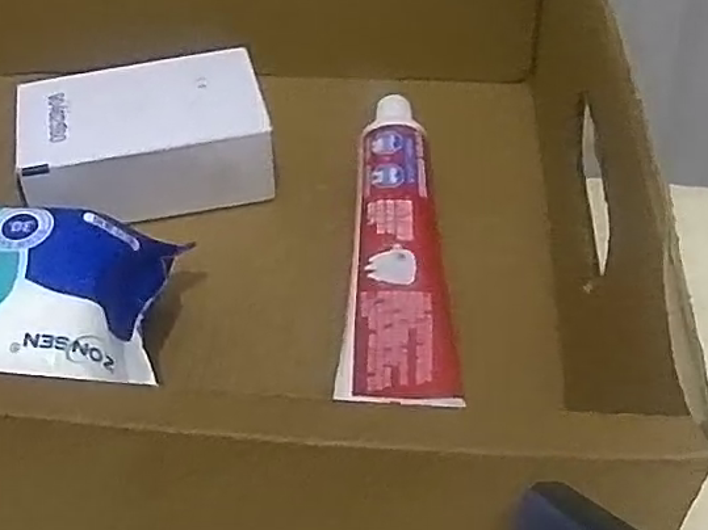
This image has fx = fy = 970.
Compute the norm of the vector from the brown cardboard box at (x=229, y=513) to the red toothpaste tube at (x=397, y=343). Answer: 123 millimetres or so.
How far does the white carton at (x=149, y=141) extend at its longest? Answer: 91 millimetres end to end.
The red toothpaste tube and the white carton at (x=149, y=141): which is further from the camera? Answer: The white carton is the more distant one.
